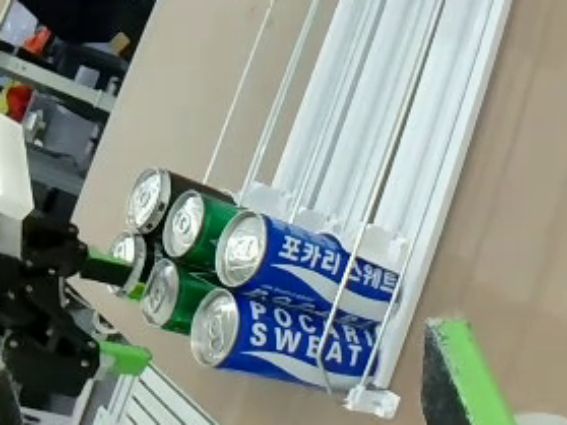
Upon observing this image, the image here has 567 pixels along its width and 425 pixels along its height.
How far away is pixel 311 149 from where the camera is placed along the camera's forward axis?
67.5 cm

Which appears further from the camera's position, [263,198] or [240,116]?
[240,116]

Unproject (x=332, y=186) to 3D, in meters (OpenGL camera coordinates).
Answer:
(0.042, 0.022, -0.636)

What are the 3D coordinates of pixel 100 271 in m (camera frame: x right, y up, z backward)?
(-0.140, -0.046, -0.556)

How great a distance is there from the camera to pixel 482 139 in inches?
20.90

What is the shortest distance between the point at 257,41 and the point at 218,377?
0.37 metres

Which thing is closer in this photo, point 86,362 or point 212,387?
point 86,362

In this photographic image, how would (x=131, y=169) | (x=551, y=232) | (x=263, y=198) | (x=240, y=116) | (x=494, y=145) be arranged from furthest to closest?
(x=131, y=169) > (x=240, y=116) > (x=263, y=198) > (x=494, y=145) > (x=551, y=232)

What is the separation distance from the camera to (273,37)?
0.80 m

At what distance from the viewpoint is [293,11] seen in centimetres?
78.3

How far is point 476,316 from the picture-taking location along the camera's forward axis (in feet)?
1.61

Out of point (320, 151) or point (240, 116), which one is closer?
point (320, 151)

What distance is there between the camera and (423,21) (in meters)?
0.61

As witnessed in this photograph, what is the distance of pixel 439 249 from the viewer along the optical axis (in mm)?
534

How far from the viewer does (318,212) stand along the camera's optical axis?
63.5 centimetres

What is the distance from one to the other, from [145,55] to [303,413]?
660 mm

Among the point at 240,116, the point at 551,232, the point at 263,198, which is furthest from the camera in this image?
the point at 240,116

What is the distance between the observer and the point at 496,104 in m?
0.53

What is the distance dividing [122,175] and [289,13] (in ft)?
1.16

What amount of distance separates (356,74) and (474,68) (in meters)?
0.14

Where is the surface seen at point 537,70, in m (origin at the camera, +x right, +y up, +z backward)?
(0.184, 0.100, -0.506)

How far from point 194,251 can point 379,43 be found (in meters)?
0.26

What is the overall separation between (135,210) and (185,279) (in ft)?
0.32
